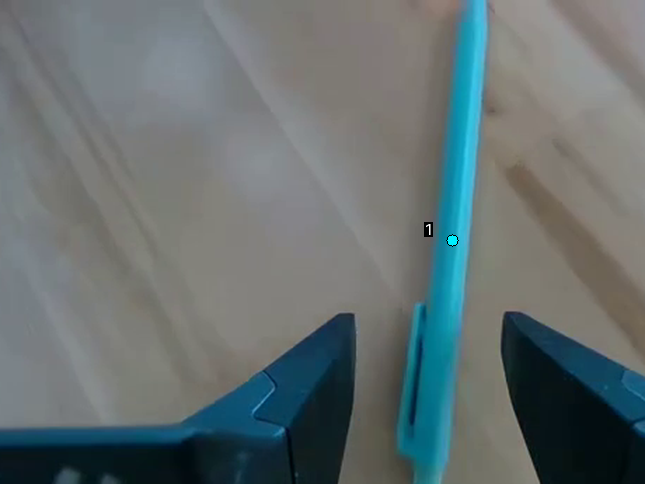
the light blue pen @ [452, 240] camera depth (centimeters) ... 12
